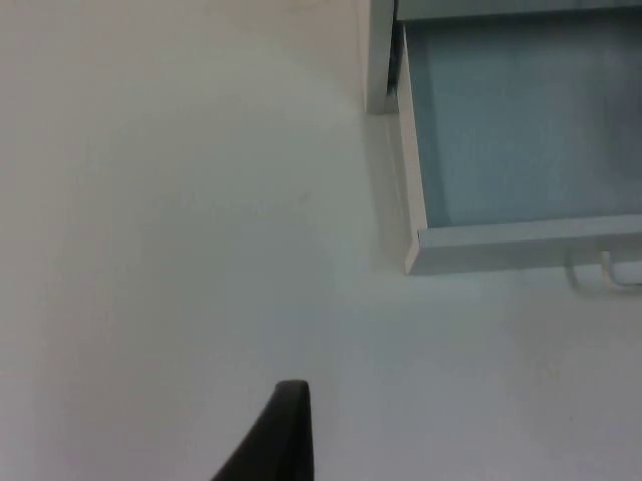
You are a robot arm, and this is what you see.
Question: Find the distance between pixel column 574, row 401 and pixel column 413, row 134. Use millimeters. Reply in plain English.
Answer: Roughly 203 millimeters.

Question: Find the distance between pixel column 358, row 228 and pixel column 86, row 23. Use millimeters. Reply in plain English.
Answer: Roughly 309 millimeters.

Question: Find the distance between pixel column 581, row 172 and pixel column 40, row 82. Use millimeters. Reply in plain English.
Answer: Roughly 439 millimeters.

